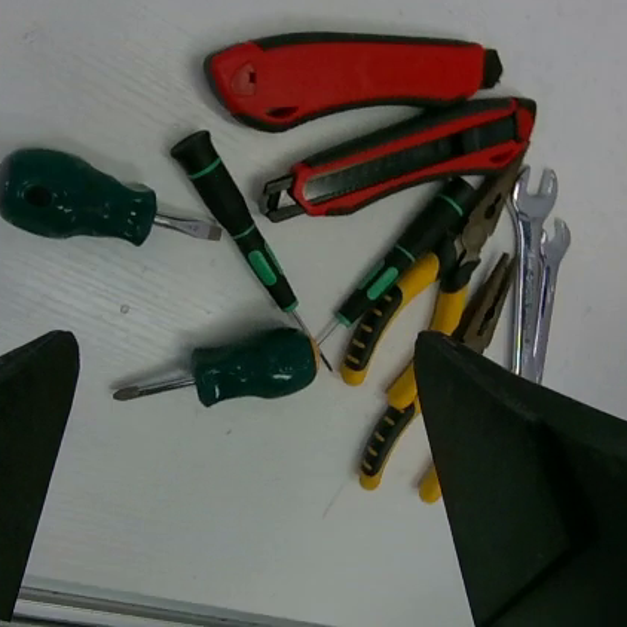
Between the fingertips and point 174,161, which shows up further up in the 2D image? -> point 174,161
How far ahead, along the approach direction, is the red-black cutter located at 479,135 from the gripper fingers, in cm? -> 16
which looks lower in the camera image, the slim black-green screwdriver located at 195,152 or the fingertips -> the fingertips
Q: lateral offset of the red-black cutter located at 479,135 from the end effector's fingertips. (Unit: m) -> 0.11 right
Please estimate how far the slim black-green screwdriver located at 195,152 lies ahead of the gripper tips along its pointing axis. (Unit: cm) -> 11
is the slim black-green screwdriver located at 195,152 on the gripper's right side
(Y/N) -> N
